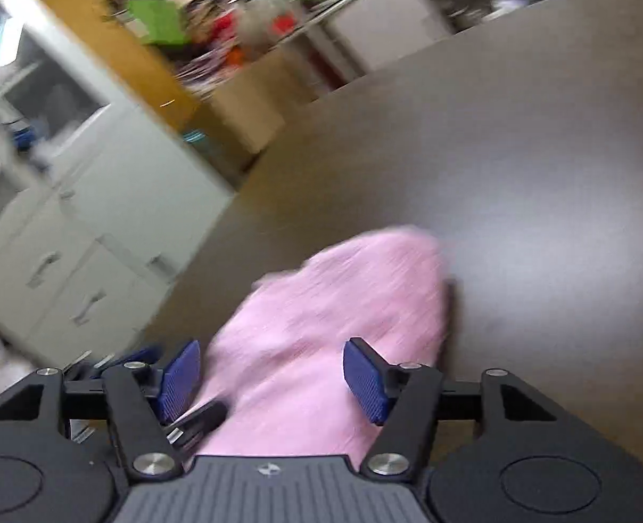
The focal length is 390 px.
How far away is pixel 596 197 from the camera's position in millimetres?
177

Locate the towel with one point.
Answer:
[339, 334]

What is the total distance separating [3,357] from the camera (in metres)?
0.812

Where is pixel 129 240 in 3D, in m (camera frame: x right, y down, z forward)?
(-0.582, -0.065, 1.106)

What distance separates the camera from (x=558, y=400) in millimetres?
133

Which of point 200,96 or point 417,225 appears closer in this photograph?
point 417,225

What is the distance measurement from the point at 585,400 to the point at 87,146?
1276 mm

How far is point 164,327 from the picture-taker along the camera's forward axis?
0.427 m

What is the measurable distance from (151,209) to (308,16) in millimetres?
1055

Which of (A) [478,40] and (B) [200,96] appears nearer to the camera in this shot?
(A) [478,40]

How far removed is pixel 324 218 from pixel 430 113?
150 mm

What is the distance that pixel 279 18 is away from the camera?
63.26 inches

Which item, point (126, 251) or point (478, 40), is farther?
point (126, 251)

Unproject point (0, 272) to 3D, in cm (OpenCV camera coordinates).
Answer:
(-86.6, 3.3, 81.8)

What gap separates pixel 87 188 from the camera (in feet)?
3.336

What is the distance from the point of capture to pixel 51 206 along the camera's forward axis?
3.066 feet

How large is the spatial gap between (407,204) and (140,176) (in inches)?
42.87

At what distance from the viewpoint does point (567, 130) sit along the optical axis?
22.2 centimetres
